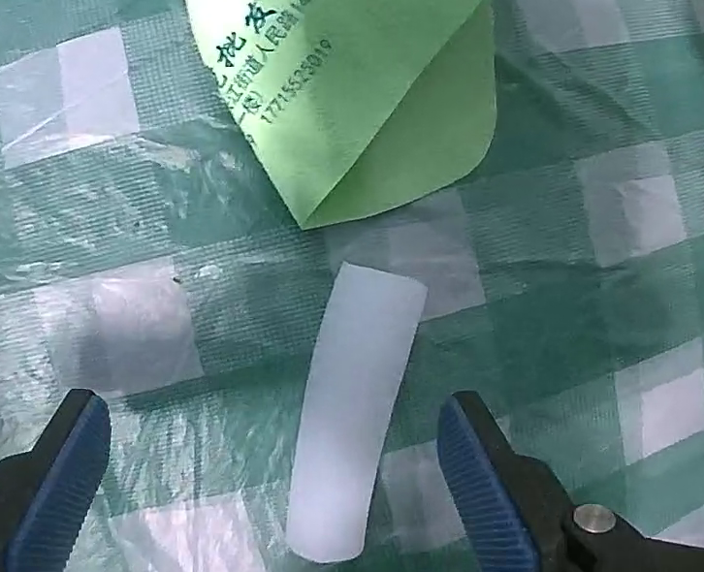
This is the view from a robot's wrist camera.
If I'm looking through this camera, how far away is the point at column 467, row 230? Answer: 14.4 centimetres.
how far away is the point at column 569, row 320 from the camera in this shot Answer: 15.1 centimetres.
Estimate how far the point at column 318, row 485 lies from the white translucent tube at column 351, row 413 in the physical scene. Answer: 1.9 centimetres.
What is the depth value of the point at column 685, row 11? Answer: 15.6 centimetres.
How far away from the viewer does the white translucent tube at column 351, row 413 sit? Answer: 13.3 centimetres.
